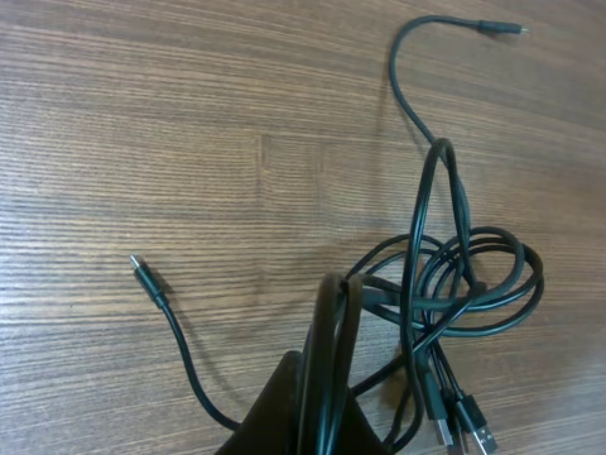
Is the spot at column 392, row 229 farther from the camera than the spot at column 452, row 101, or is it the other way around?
spot at column 452, row 101

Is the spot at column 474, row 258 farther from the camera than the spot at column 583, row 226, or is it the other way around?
spot at column 583, row 226

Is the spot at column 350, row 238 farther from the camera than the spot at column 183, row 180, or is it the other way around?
spot at column 350, row 238

